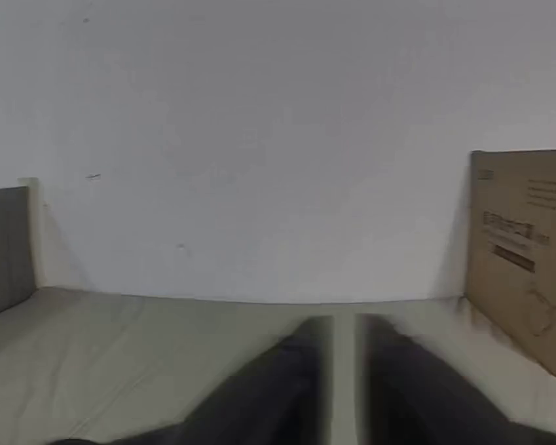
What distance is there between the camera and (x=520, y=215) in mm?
805

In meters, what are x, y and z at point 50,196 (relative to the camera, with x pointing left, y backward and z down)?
(0.824, -1.197, -0.065)

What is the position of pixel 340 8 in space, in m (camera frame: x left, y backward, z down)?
(-0.185, -1.042, -0.679)

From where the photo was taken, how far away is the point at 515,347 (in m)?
0.769

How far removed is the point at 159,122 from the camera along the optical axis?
3.724 ft

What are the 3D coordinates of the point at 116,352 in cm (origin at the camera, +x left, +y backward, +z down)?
(39.1, -82.3, 31.5)

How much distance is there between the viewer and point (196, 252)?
119.5 centimetres

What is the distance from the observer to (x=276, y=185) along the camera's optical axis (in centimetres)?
114.7

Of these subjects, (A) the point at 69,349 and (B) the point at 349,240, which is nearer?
(A) the point at 69,349

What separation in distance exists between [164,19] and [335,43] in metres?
0.579

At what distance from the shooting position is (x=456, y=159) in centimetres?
110.3

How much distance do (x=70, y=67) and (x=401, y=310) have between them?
1367 millimetres

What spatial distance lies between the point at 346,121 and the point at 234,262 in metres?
0.567

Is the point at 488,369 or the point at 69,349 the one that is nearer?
the point at 488,369

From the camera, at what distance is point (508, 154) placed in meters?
0.859

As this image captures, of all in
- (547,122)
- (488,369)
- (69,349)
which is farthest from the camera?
(547,122)

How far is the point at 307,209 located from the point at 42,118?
1002 millimetres

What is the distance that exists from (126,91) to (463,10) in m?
1.176

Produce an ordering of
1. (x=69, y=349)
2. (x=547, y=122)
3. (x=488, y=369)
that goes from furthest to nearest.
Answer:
(x=547, y=122) > (x=69, y=349) > (x=488, y=369)

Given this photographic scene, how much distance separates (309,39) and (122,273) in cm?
99.0

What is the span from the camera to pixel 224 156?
3.745ft

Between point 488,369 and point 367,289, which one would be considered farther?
point 367,289

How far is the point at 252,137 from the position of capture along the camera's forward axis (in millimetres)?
1127
